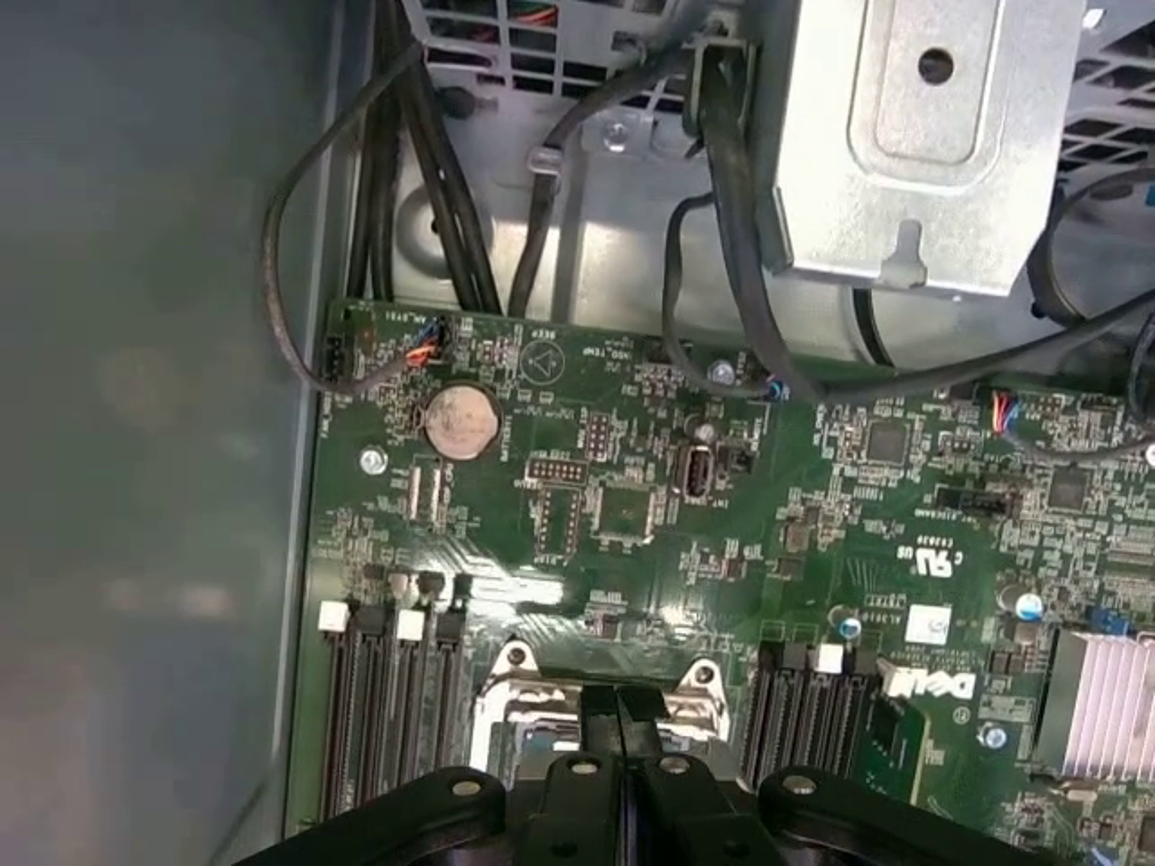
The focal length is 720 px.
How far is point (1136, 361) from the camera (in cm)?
20.1
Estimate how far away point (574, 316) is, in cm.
21.5
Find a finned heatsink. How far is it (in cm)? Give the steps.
Location: (1101, 704)
Endpoints: (1093, 780), (1098, 634)
Size in pixels = √((1098 − 1093)² + (780 − 634)²) = 146 px
Real size ≈ 4.5 cm
Distance = focal length × real size / size in pixels = 720 × 4.5 / 146 = 22.2 cm
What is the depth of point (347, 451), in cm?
20.3
